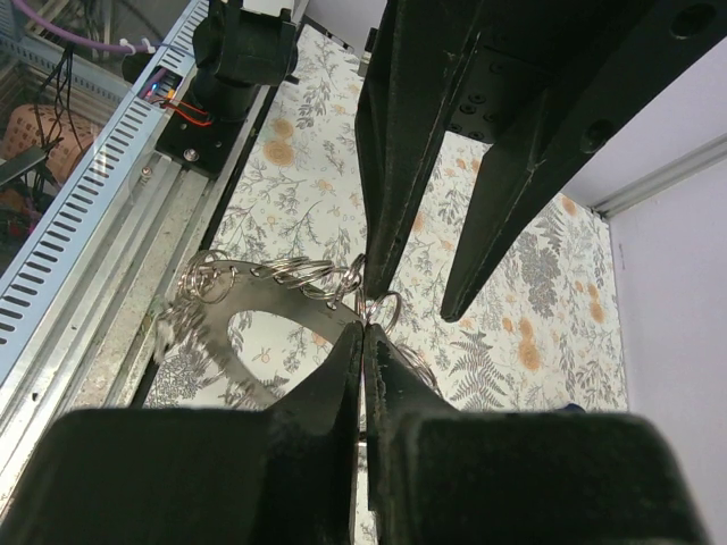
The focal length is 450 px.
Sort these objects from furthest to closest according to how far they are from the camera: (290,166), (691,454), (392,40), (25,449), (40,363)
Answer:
(691,454) > (290,166) > (40,363) > (25,449) > (392,40)

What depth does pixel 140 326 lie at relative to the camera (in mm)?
400

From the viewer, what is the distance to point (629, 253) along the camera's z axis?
875 mm

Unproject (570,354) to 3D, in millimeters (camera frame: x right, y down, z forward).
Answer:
(322, 122, 701)

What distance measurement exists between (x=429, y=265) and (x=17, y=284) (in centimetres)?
45.0

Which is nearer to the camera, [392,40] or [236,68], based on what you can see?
[392,40]

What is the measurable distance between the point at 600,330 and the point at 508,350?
0.244 m

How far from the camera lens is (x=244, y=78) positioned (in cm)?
43.8

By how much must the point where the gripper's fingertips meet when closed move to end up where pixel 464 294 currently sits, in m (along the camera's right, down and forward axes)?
(0.035, -0.013, 0.008)

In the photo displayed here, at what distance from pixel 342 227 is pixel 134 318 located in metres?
0.259

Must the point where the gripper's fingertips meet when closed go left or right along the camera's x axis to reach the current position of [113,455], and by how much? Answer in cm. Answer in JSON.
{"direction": "left", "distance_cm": 1.8}

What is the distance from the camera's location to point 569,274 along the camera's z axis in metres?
0.779

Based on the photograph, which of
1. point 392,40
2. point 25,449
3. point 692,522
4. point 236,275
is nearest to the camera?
point 692,522

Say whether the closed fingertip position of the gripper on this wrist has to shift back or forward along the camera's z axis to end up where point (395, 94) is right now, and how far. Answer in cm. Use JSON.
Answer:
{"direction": "back", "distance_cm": 2.8}

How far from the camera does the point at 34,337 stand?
1.169 ft

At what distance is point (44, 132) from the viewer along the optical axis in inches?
16.49

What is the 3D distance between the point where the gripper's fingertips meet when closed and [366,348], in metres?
0.029

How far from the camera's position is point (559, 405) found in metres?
0.646

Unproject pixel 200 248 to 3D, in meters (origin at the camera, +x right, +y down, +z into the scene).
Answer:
(-0.174, -0.031, 0.462)

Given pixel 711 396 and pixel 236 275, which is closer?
pixel 236 275

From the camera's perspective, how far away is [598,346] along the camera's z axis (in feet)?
2.450

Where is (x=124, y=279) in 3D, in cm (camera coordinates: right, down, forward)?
(-22.4, 0.2, 40.6)

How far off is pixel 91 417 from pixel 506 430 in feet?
0.104

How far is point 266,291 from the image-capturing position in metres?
0.174

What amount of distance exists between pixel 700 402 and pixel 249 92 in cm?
76.6

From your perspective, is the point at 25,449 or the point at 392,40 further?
the point at 25,449

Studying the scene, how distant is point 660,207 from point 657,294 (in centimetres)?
18.4
